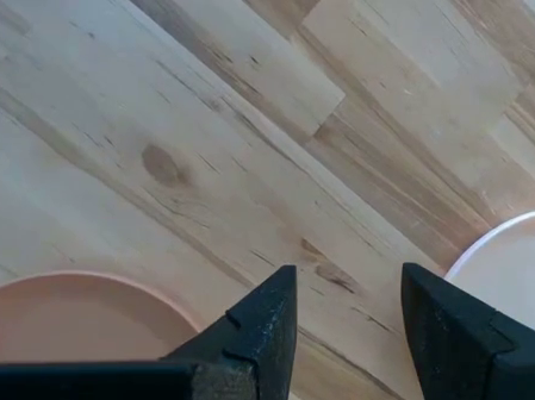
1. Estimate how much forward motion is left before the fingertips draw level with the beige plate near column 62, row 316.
about 10.9 cm
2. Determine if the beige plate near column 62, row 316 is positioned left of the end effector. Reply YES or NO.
YES
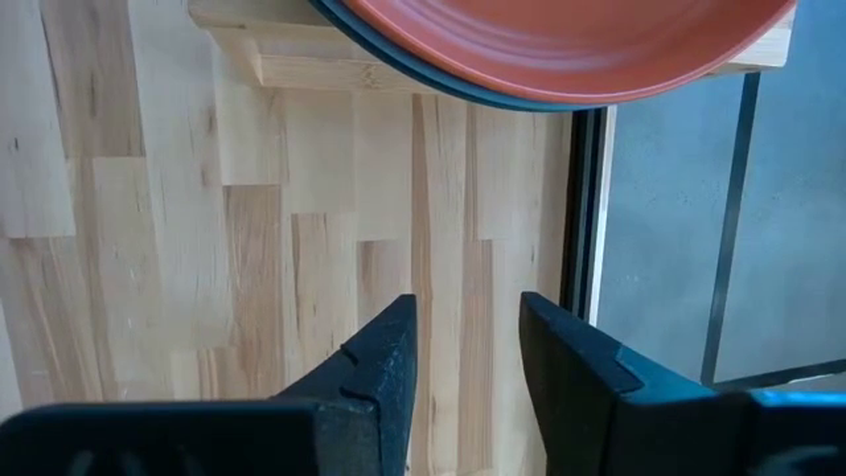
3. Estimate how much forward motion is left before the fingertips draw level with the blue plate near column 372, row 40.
about 2.3 cm
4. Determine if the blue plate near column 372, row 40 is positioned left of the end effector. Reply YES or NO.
YES
